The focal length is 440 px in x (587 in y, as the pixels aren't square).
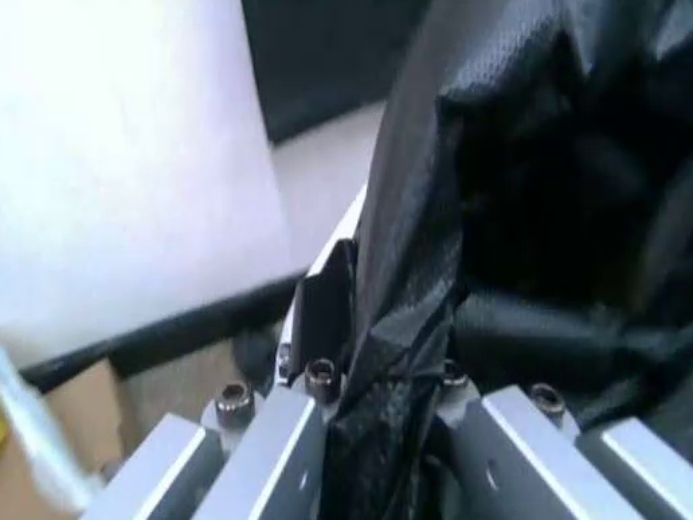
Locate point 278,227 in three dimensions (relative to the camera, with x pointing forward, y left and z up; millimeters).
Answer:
(468, 74, 26)

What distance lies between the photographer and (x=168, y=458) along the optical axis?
0.239 ft

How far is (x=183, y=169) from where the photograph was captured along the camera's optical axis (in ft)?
1.303

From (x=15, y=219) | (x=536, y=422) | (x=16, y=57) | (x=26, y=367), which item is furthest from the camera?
(x=26, y=367)

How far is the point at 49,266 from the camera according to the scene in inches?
15.73

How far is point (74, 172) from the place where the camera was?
365mm

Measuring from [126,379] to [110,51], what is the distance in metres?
0.296

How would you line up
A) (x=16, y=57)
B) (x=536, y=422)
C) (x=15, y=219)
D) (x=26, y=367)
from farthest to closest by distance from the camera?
(x=26, y=367), (x=15, y=219), (x=16, y=57), (x=536, y=422)

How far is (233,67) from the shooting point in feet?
1.193

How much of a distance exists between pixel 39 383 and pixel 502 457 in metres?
0.527

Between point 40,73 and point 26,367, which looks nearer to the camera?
point 40,73

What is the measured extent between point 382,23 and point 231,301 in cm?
28.3

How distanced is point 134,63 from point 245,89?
0.089 meters

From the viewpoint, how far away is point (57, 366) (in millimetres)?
456

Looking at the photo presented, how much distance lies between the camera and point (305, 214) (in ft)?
1.544

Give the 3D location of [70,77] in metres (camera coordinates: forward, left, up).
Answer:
(0.326, 0.216, 0.107)

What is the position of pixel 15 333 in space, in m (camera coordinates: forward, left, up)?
(0.425, 0.342, -0.057)

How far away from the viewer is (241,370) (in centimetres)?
50.1

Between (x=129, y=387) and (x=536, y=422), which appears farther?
(x=129, y=387)

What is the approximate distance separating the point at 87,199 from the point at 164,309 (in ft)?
0.422

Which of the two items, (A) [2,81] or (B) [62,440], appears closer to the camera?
(A) [2,81]

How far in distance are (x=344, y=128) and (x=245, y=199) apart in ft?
0.372

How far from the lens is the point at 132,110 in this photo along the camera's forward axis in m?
0.355
